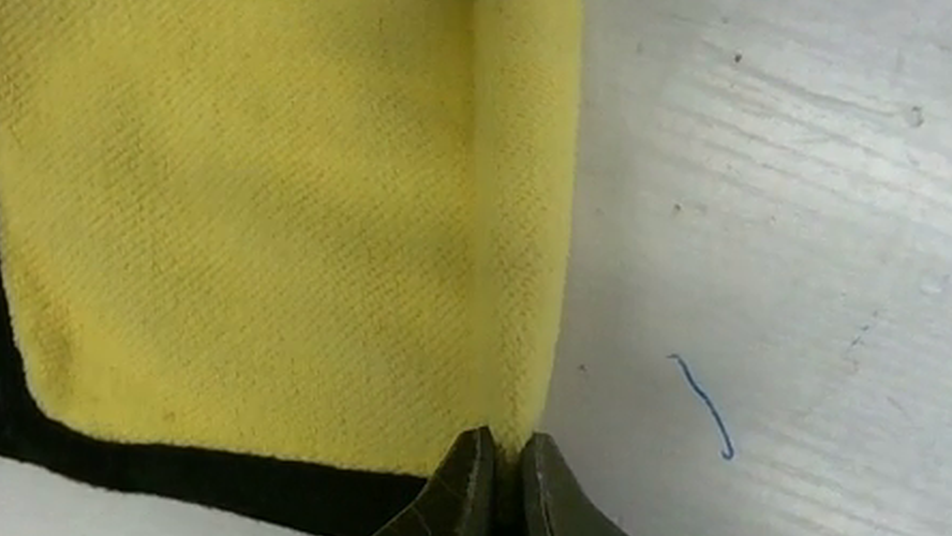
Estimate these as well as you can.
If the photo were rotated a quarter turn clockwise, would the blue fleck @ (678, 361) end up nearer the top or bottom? bottom
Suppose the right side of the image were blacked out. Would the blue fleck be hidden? yes
